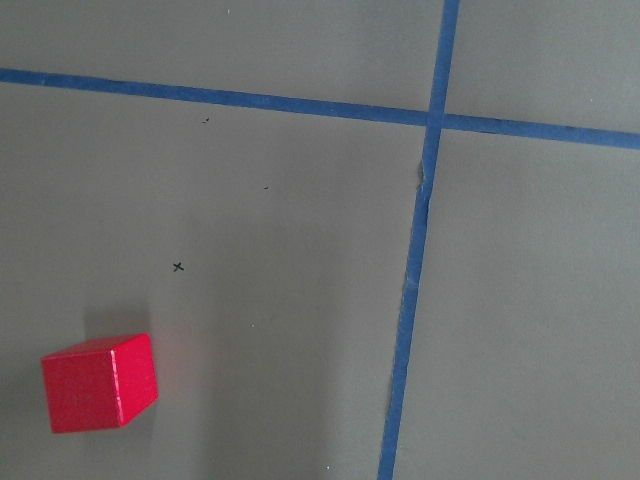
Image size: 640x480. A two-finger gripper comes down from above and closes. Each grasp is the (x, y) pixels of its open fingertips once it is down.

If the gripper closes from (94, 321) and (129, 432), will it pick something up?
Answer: Yes

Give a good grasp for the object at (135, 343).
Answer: [[100, 432], [121, 321]]

